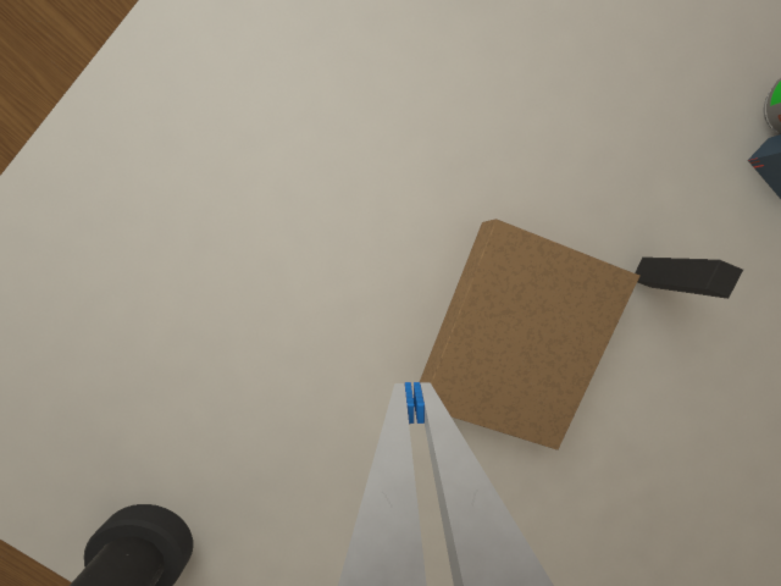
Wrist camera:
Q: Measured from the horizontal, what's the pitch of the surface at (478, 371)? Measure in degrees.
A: around 0 degrees
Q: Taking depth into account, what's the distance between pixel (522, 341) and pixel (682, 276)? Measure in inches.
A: around 5.4 in
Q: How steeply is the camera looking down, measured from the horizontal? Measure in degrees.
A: around 81 degrees
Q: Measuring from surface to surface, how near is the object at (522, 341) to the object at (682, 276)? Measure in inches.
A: around 0.9 in
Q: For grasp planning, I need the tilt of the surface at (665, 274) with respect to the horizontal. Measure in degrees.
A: around 90 degrees
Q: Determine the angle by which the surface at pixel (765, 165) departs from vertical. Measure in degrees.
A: around 0 degrees
